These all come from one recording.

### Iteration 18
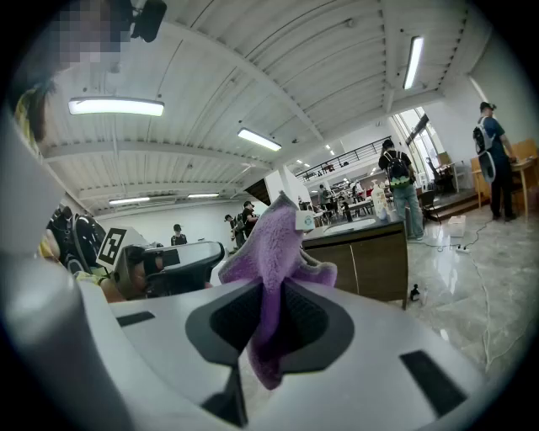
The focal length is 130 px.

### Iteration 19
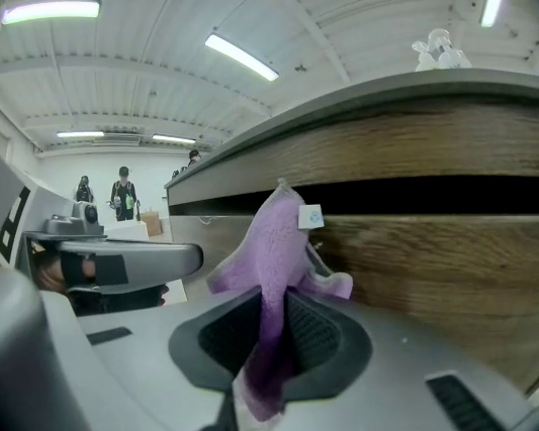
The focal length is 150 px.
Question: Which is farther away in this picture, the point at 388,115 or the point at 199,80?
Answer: The point at 199,80

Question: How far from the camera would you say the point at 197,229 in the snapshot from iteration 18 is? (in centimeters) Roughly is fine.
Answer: 473 centimeters

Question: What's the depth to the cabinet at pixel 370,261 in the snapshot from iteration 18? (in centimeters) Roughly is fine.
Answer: 75 centimeters

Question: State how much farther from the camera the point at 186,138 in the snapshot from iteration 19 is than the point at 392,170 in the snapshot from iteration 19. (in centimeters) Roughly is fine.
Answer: 360 centimeters

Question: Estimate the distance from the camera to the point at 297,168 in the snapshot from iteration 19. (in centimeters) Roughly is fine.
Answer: 13 centimeters

